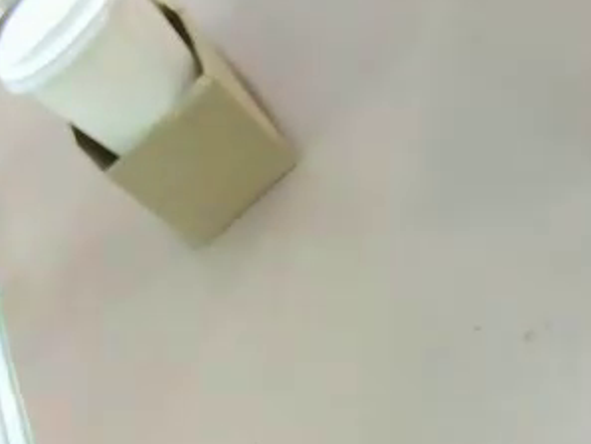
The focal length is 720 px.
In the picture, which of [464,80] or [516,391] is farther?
[464,80]

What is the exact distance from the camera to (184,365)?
1.383 ft

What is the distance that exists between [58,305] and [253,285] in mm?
183

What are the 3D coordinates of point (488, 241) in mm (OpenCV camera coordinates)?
(95, 9, 350)

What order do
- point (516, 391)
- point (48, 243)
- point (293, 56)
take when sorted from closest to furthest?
point (516, 391), point (293, 56), point (48, 243)

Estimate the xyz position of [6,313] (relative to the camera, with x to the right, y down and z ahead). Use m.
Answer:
(-0.235, 0.069, 0.554)

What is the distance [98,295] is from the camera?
1.625 feet

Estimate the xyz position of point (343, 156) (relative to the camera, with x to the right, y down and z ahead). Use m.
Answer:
(0.028, -0.039, 0.431)

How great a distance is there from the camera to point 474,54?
41.5cm

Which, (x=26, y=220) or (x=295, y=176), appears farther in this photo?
(x=26, y=220)

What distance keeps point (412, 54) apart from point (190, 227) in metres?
0.174

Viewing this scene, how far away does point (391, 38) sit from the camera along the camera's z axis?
1.509 feet

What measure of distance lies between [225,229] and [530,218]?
0.194 m

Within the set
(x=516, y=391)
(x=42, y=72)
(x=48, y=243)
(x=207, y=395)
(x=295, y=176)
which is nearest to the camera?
(x=516, y=391)

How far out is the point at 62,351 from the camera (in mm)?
491

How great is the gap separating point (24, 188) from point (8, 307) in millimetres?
119

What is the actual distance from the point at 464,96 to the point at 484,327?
143 millimetres

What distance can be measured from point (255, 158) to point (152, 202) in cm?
6.6

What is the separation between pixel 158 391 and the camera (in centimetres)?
42.4

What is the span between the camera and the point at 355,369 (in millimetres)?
357

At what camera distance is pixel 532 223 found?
0.342 meters

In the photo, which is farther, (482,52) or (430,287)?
(482,52)

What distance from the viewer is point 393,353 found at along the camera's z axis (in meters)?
0.350
